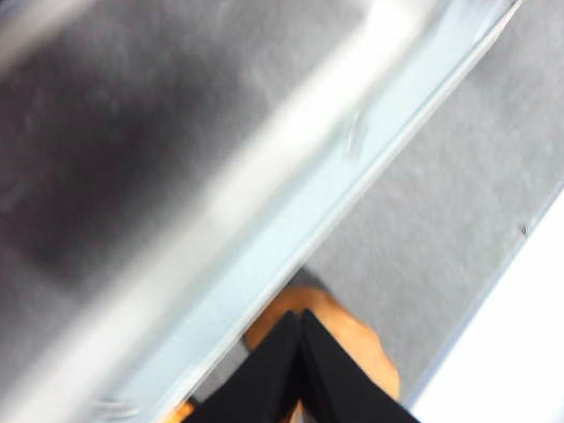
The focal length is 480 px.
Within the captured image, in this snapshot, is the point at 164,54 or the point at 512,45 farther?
the point at 512,45

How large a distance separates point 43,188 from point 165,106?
0.234ft

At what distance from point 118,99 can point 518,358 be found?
320 millimetres

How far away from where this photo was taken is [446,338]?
1.069ft

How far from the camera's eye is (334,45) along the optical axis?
28.7 centimetres

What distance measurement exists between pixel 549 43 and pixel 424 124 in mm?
129

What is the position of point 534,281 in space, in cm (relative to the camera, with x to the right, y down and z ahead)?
(18.7, 5.2, 35.2)

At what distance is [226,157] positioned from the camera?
0.876 ft

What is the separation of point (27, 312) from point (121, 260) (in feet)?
0.158

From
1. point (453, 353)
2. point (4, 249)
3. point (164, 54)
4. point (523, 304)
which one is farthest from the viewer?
point (523, 304)

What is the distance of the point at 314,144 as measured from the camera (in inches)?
11.19

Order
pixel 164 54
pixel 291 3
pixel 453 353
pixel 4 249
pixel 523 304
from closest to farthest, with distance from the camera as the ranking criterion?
1. pixel 4 249
2. pixel 164 54
3. pixel 291 3
4. pixel 453 353
5. pixel 523 304

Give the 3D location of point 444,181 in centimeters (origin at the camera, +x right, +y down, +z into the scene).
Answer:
(11.0, -2.0, 32.3)

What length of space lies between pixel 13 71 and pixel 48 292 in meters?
0.106

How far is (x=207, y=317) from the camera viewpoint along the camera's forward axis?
22.8 centimetres

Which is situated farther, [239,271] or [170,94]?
[170,94]

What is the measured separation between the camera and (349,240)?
0.298 m

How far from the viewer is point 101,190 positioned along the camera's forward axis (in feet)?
0.806

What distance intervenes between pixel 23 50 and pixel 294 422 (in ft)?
0.672

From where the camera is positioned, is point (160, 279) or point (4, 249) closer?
point (4, 249)

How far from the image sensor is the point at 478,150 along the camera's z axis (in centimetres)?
33.2

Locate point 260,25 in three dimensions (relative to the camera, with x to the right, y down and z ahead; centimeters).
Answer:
(-1.2, -10.4, 27.1)

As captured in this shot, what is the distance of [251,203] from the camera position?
0.272 meters
